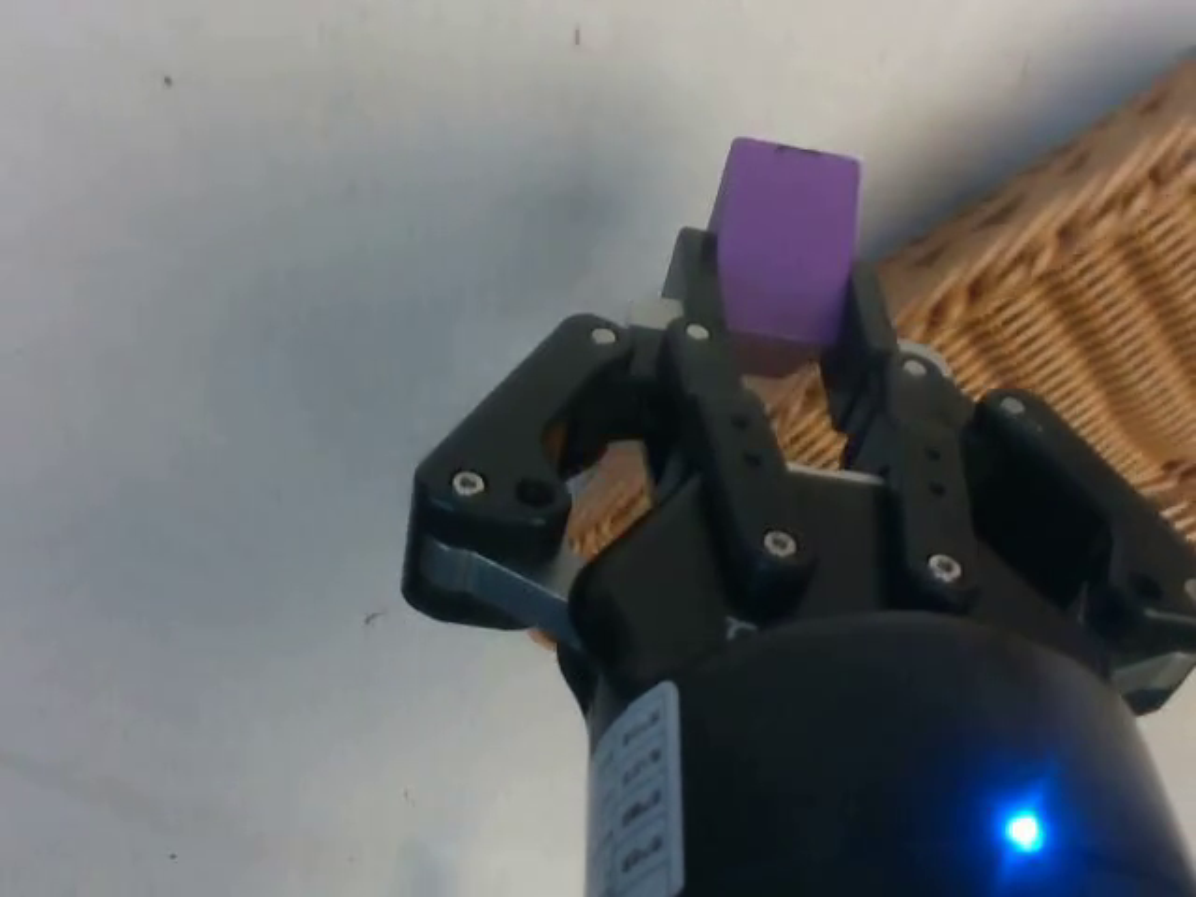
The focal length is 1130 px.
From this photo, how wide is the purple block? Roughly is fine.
3cm
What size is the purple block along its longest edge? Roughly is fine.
4cm
